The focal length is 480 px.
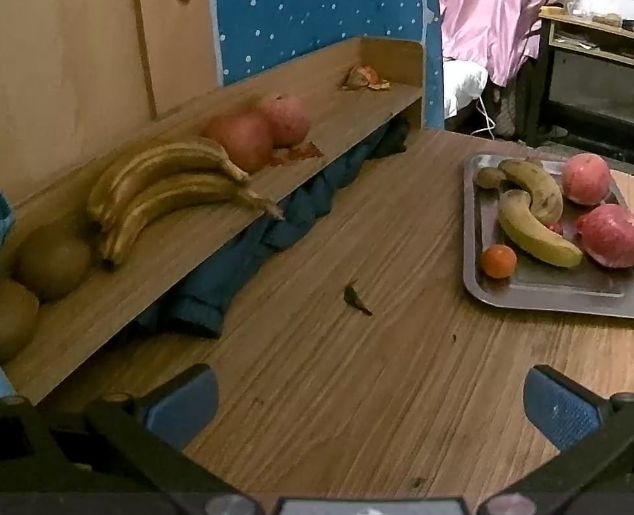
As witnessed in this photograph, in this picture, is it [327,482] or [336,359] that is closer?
[327,482]

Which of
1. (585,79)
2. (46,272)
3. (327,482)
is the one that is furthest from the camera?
(585,79)

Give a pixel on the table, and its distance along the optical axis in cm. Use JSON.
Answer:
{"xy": [368, 387], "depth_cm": 33.7}

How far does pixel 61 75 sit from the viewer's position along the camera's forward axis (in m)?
0.34

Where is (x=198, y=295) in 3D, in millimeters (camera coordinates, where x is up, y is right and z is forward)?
(-30, -94, 372)

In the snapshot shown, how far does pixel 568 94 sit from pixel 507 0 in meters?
0.67

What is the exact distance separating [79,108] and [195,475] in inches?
15.13

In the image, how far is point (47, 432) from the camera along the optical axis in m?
0.08

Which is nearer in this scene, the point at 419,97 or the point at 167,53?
the point at 167,53

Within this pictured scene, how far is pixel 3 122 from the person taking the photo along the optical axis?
0.999 ft

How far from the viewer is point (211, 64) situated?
467 millimetres

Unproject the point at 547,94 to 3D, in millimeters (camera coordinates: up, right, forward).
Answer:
(889, 1230, 2266)

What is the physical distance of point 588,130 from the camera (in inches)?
89.32

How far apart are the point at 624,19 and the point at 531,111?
0.75 m

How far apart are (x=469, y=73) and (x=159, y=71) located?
1.91 m

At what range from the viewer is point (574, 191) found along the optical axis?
49.5cm

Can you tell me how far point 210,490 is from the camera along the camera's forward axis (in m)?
0.07

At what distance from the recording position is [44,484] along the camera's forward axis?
61mm
